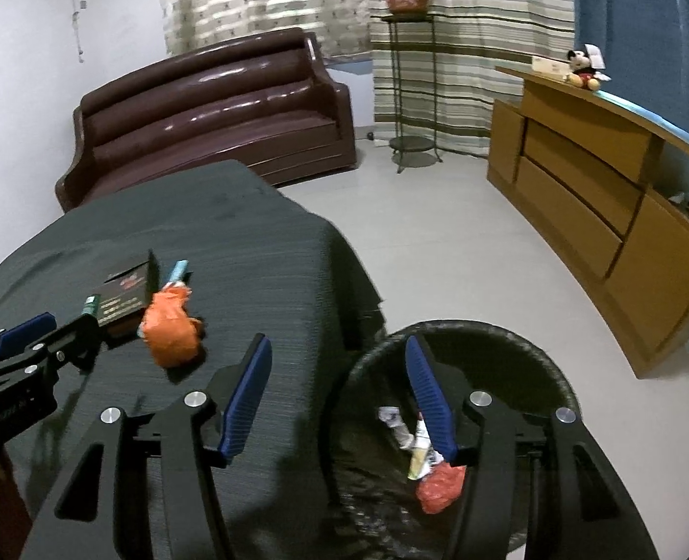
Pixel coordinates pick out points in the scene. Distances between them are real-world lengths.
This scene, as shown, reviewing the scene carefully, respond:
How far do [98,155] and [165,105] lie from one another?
57.1 centimetres

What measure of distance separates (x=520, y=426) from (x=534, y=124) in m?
1.25

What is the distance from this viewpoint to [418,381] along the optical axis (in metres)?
0.10

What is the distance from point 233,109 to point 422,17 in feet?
4.00

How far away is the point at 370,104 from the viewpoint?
184.3 centimetres

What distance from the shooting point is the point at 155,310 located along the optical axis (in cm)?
14.8

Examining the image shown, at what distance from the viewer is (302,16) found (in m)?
1.41

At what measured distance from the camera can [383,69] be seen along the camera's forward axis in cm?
158.1

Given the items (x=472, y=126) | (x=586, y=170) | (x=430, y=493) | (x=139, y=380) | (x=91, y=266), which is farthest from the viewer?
(x=472, y=126)

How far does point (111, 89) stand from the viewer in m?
1.21

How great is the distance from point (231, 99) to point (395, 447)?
200.7 cm

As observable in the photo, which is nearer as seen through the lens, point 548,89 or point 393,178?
point 548,89

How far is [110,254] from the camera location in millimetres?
268

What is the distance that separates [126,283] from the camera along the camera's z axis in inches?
7.56

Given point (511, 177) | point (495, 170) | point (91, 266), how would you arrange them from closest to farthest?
point (91, 266)
point (511, 177)
point (495, 170)

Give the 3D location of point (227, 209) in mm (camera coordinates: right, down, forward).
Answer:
(-144, -86, 347)

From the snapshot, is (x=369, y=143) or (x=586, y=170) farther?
(x=369, y=143)

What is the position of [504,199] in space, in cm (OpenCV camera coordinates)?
(78.2, -38.7, 129.8)

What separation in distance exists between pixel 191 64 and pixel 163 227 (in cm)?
184.3

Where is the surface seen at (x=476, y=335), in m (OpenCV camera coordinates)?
(0.129, 0.055, 0.274)

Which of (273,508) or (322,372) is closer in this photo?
(273,508)

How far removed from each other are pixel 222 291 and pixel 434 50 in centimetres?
166.9

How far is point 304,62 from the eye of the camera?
1.56 metres
